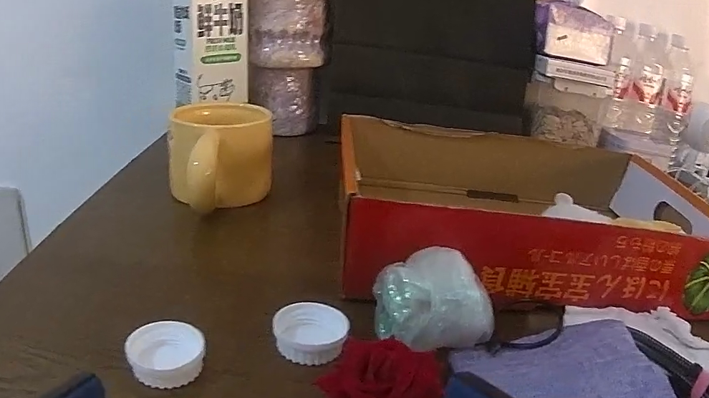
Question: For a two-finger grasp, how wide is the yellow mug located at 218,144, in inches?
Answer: 3.6

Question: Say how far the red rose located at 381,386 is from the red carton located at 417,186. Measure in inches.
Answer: 13.5

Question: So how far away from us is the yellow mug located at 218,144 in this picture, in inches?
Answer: 17.0

